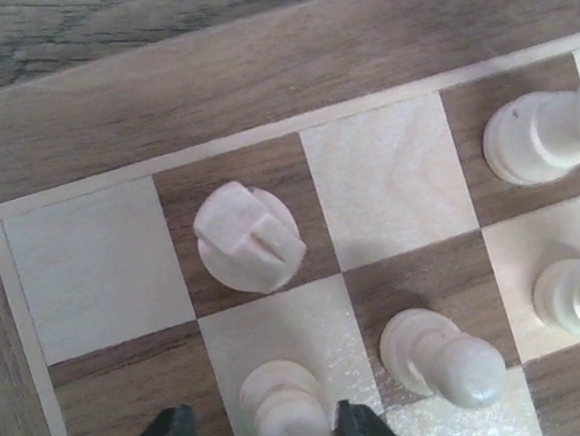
Range to the point at (511, 369)?
Answer:
around 10.9 centimetres
Tell me the distance between the point at (201, 268) and the point at (232, 113).
Answer:
around 3.2 centimetres
the point at (371, 396) or the point at (287, 231) nearer to camera
Answer:
the point at (287, 231)
What's the camera depth reading for the point at (232, 113)?
Answer:
around 10.6 centimetres
